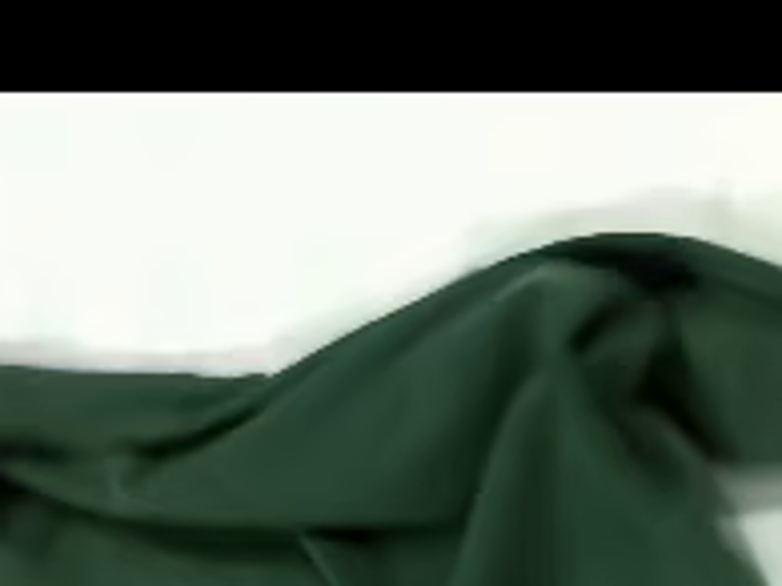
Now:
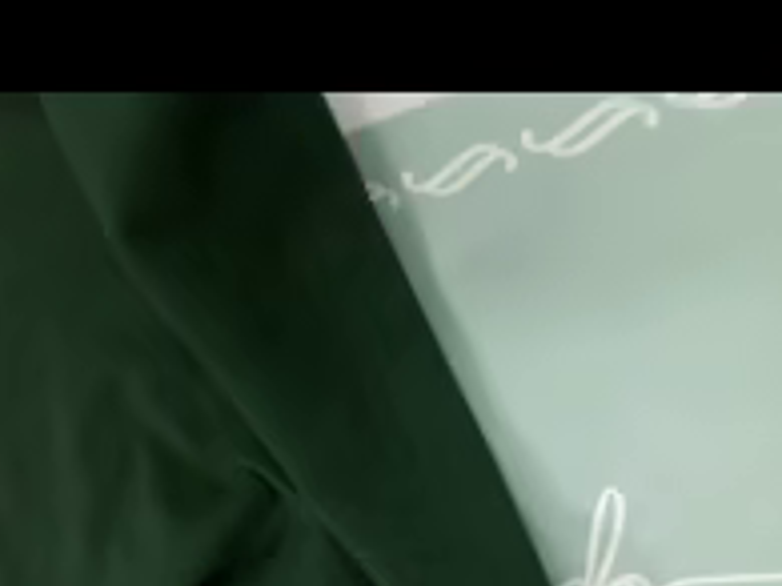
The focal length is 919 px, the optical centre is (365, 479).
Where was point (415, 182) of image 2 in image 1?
out of view
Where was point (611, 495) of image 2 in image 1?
out of view
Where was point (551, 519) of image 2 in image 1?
out of view
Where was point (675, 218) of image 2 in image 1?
out of view
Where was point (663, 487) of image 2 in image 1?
out of view
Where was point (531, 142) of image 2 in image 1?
out of view
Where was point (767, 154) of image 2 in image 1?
out of view
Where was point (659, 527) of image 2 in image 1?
out of view
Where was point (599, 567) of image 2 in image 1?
out of view
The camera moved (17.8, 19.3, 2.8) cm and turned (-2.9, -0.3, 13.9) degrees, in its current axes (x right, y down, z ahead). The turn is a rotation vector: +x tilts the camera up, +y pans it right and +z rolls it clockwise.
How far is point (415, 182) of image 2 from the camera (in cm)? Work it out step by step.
Same point in image 1: out of view, so can't triangulate
Estimated depth ≈ 25.3 cm
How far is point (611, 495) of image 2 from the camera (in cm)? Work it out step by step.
Same point in image 1: out of view, so can't triangulate
Estimated depth ≈ 25.0 cm
